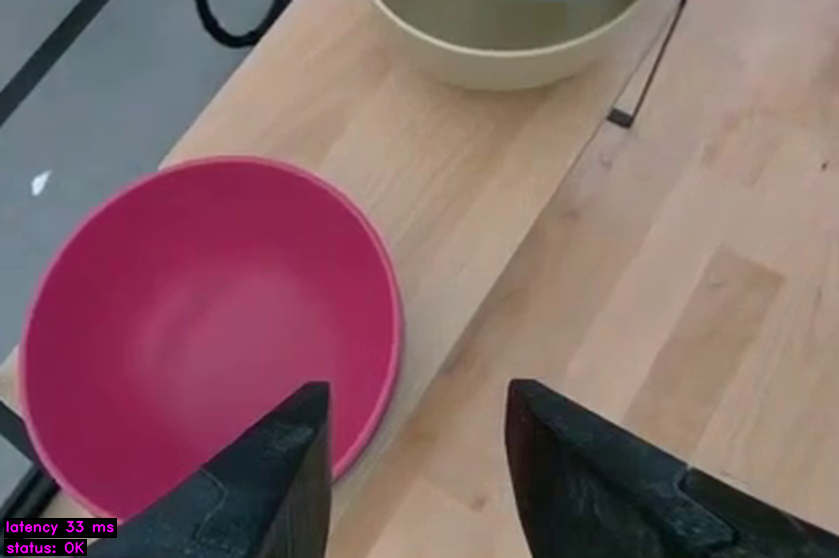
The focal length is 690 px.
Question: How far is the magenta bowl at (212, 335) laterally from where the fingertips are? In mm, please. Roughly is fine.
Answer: 80 millimeters to the left

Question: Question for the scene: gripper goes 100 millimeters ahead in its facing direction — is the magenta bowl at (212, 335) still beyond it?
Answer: yes

